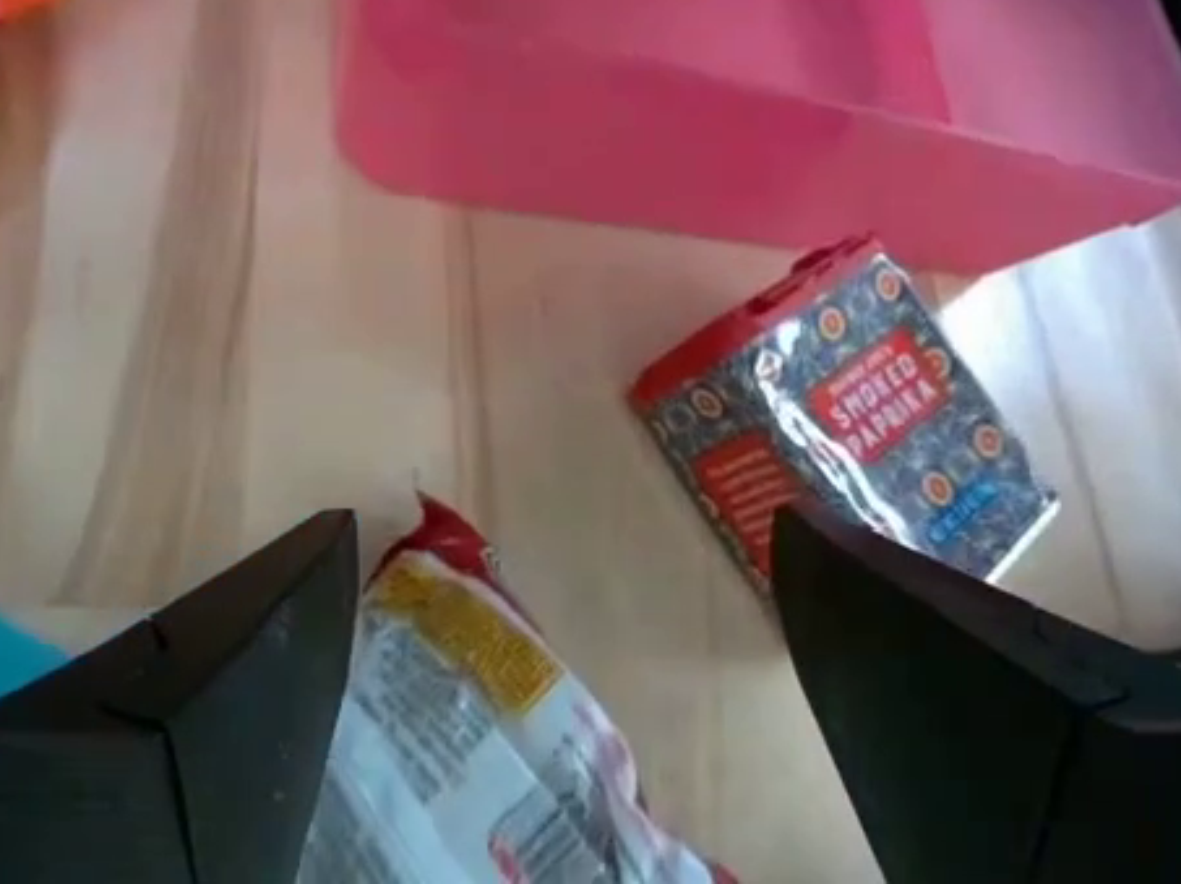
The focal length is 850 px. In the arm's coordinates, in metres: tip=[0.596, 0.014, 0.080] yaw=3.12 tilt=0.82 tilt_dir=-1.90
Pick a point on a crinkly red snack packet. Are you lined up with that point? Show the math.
Crinkly red snack packet: at (483, 794)
Going straight down, the gripper lands at: (478, 619)
Gap right in the image ~ 0.000 m
Gap up in the image ~ -0.029 m
Image right, in the arm's axes = (cos(yaw), sin(yaw)) = (cos(3.12), sin(3.12)) = (-1.000, 0.022)
Image up, in the arm's axes = (-sin(yaw), cos(yaw)) = (-0.022, -1.000)
Move = gap right * image right + gap up * image up = 0.000 * (-1.000, 0.022) + (-0.029) * (-0.022, -1.000) = (0.001, 0.029) m
Target = tip + move = (0.596, 0.014) + (0.001, 0.029) = (0.597, 0.043) m
Length of the move = sqrt(0.001**2 + 0.029**2) = 0.029 m
Lined up (within 0.02 m)? 0.029 >= 0.02, so no
